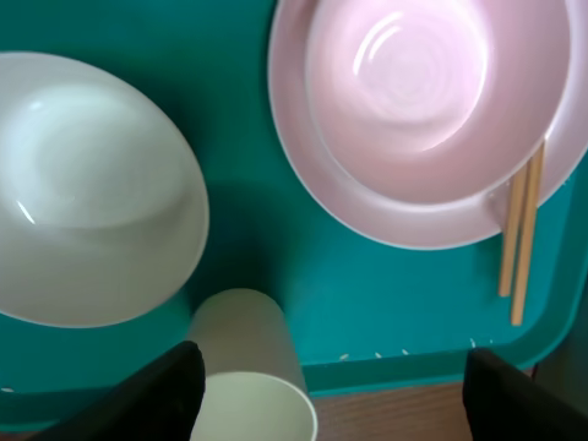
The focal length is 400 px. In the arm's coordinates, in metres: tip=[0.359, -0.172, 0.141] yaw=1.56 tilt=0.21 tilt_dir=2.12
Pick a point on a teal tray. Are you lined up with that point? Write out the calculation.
Teal tray: pixel (381, 301)
Where the gripper would land: (289, 196)
Gap right in the image ≈ 0.059 m
Gap up in the image ≈ -0.076 m
Image right, in the arm's axes = (cos(yaw), sin(yaw)) = (cos(1.56), sin(1.56)) = (0.011, 1.000)
Image up, in the arm's axes = (-sin(yaw), cos(yaw)) = (-1.000, 0.011)
Move = gap right × image right + gap up × image up = 0.059 × (0.011, 1.000) + (-0.076) × (-1.000, 0.011) = (0.077, 0.058) m
Target = tip + move = (0.359, -0.172) + (0.077, 0.058) = (0.436, -0.114) m
Distance to move = √(0.077² + 0.058²) = 0.096 m
Lined up (within 0.02 m)? 0.096 ≥ 0.02, so no
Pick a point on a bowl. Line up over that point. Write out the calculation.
Bowl: pixel (436, 74)
Where the gripper would land: (289, 196)
Gap right in the image ≈ 0.081 m
Gap up in the image ≈ 0.067 m
Image right, in the arm's axes = (cos(yaw), sin(yaw)) = (cos(1.56), sin(1.56)) = (0.011, 1.000)
Image up, in the arm's axes = (-sin(yaw), cos(yaw)) = (-1.000, 0.011)
Move = gap right × image right + gap up × image up = 0.081 × (0.011, 1.000) + 0.067 × (-1.000, 0.011) = (-0.066, 0.082) m
Target = tip + move = (0.359, -0.172) + (-0.066, 0.082) = (0.293, -0.090) m
Distance to move = √((-0.066)² + 0.082²) = 0.105 m
Lined up before moving (within 0.02 m)? 0.105 ≥ 0.02, so no
